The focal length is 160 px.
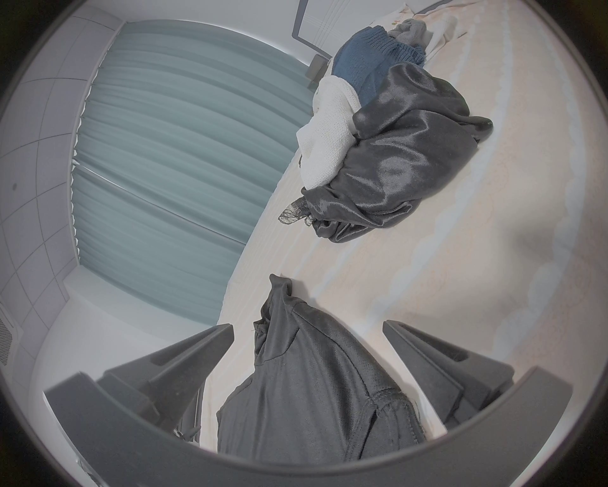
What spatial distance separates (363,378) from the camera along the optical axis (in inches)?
3.84

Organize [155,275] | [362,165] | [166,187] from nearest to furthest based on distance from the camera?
[362,165]
[166,187]
[155,275]

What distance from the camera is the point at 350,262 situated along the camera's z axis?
0.575 ft

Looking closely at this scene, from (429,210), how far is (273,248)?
1.338 ft

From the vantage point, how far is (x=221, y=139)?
43.53 inches

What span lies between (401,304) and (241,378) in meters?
0.397

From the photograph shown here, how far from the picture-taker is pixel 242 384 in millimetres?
269

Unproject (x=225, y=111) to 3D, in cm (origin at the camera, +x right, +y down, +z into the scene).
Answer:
(-61.2, -103.4, 99.8)

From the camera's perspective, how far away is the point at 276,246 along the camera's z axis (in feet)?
1.473

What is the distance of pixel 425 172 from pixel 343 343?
15.9 centimetres

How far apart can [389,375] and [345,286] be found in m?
0.093

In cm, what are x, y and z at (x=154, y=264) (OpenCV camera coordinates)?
(-173.2, 24.3, 148.7)

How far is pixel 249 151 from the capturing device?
121.4cm

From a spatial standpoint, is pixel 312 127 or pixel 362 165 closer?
pixel 362 165

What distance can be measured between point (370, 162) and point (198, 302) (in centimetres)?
246.0

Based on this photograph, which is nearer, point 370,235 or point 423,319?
point 423,319

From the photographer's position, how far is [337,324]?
147 millimetres

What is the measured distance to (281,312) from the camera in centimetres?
23.6

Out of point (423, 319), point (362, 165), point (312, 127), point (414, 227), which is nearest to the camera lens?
point (423, 319)

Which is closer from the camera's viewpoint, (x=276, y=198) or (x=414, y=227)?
(x=414, y=227)

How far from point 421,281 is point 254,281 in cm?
50.0

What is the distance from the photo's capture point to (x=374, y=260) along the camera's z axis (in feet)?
0.483

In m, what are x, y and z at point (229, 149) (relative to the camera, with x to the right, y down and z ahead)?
(-0.608, -0.769, 1.167)
